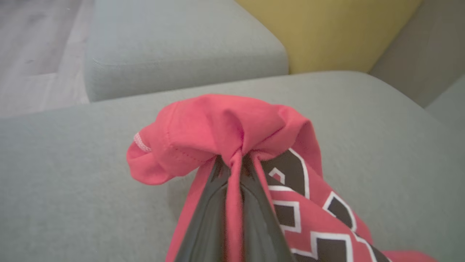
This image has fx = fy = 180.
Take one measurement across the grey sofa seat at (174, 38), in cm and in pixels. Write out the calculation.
Actual size: about 50.5 cm
Edge pixels: (86, 51), (264, 26)
Size in the image = sqrt((264 - 86)^2 + (51 - 26)^2) = 180 px
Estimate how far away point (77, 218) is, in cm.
14.1
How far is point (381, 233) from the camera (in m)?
0.17
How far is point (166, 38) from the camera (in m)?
0.41
